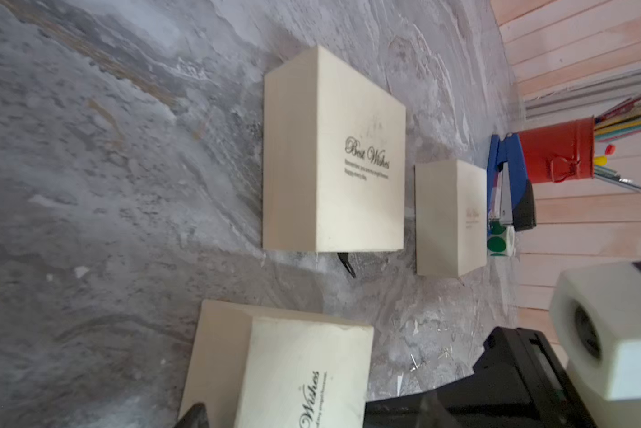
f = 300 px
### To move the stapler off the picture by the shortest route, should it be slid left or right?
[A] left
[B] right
B

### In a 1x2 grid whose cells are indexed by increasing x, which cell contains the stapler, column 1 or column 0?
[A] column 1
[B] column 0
A

